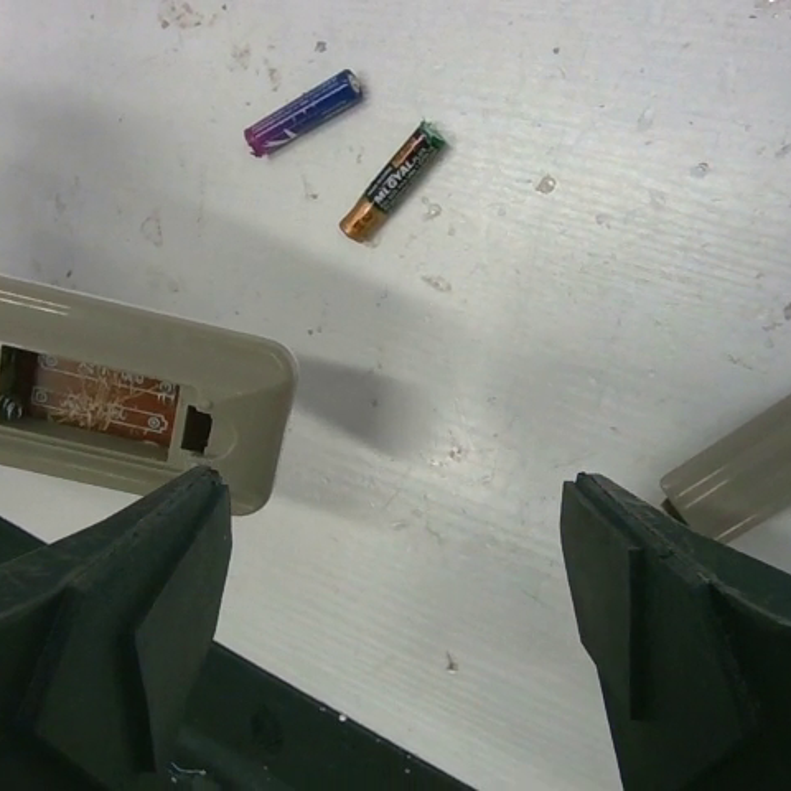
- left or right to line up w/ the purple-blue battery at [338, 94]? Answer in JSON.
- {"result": "left"}
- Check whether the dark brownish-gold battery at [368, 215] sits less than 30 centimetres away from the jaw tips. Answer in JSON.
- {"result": true}
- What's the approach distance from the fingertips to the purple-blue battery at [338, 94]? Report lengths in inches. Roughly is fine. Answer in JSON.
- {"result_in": 6}
